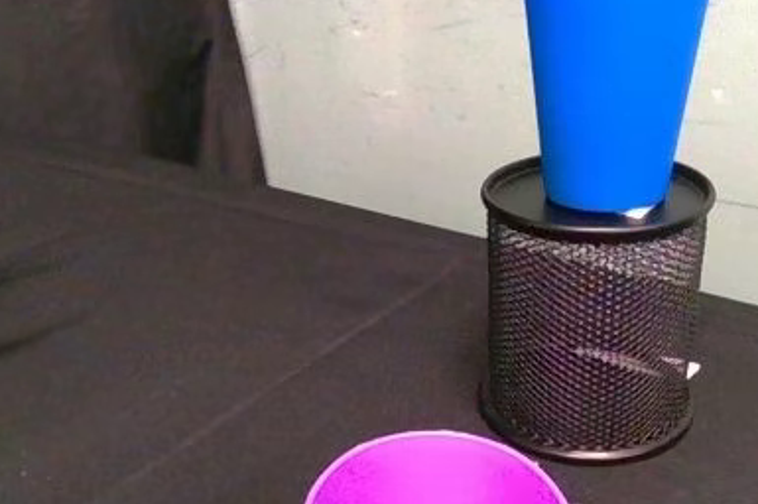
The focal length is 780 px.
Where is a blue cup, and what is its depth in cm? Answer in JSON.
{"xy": [611, 20], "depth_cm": 23.8}
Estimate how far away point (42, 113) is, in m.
0.856
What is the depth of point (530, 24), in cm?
26.2
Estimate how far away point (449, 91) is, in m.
0.823
